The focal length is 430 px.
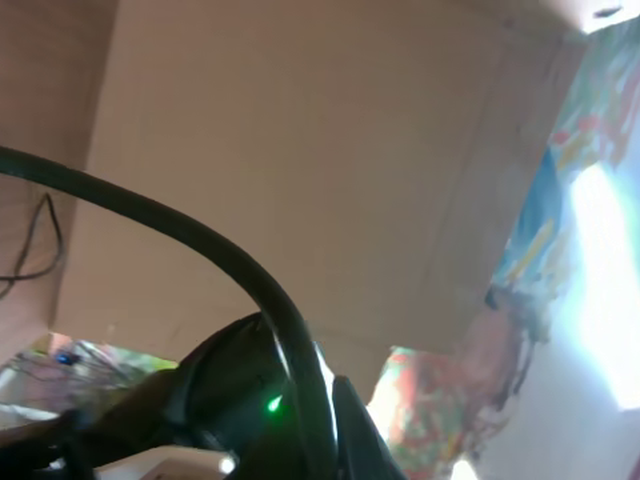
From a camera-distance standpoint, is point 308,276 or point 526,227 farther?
point 526,227

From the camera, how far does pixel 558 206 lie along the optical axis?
2.346 meters

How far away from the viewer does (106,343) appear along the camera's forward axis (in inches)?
33.19

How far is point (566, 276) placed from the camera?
243.3 cm

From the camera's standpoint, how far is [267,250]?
0.808m

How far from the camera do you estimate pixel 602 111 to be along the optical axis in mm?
2249

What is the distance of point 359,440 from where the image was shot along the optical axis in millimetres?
64

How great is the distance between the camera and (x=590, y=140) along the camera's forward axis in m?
2.280

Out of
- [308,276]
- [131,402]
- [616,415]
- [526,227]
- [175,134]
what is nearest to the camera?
[131,402]

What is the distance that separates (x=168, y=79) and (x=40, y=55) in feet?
0.678

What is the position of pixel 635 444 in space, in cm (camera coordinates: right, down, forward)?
(180.3, 117.0, 241.2)

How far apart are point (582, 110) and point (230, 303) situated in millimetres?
2253

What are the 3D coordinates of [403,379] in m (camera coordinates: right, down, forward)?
(0.489, 0.819, 2.526)

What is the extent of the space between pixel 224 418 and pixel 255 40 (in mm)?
663

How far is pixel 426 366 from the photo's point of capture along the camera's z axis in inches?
99.11

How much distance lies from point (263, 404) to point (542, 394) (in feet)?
9.401

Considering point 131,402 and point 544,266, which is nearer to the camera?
point 131,402

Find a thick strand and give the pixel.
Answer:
[166, 219]
